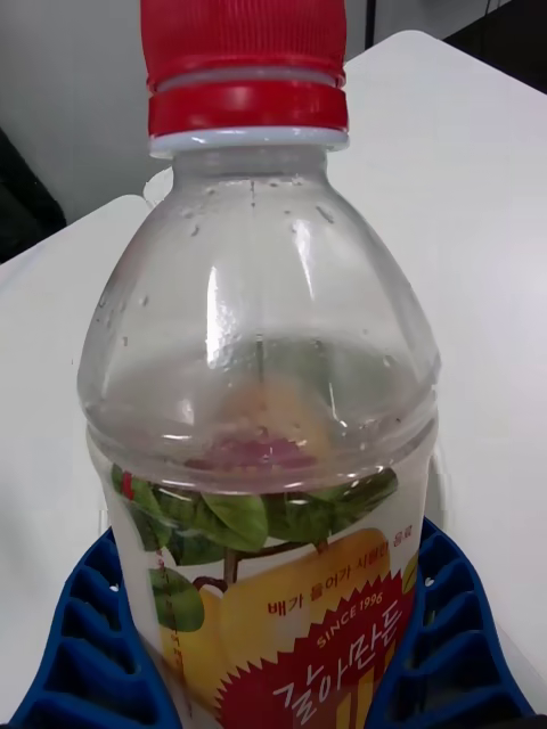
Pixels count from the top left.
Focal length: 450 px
point (40, 445) distance to camera: 0.553 m
lens-to-point (87, 161) distance: 1.482 m
camera-to-point (59, 480) distance: 0.529 m
point (505, 169)/point (466, 551) farther from lens: point (505, 169)
point (505, 169) to point (87, 161) straight line: 1.335 m
point (467, 432) z distance from camera: 0.482 m
